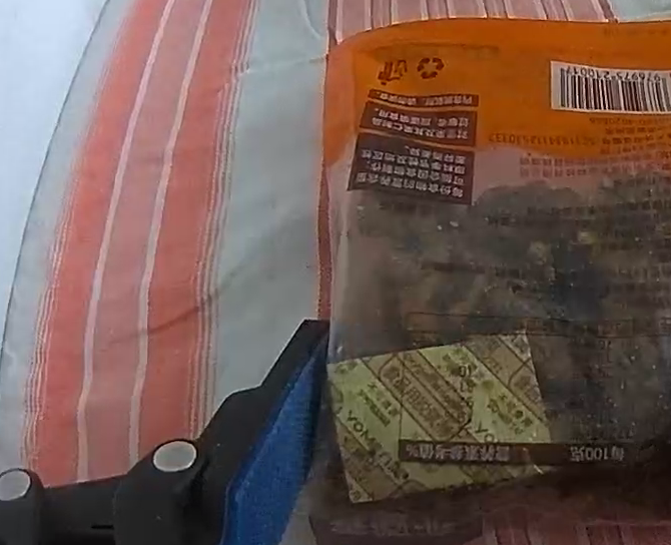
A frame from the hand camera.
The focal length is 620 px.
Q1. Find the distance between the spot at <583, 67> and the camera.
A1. 4.9 in.

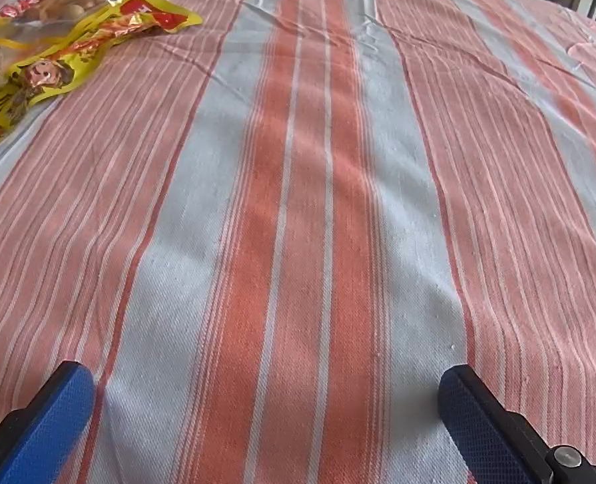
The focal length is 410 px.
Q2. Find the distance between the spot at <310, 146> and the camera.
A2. 7.2 in.

